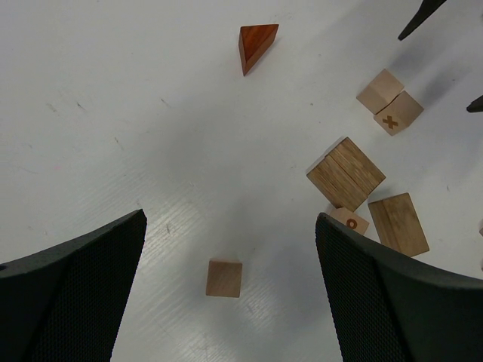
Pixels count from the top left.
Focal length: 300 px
> In the photo, is the small cube at (x=223, y=283) further right or further left than the tan cube at (x=396, y=117)? Answer in JSON.
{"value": "left"}
> Is the small cube at (x=223, y=283) down or up from the tan cube at (x=396, y=117) as it appears in the image? Answer in JSON.
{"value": "down"}
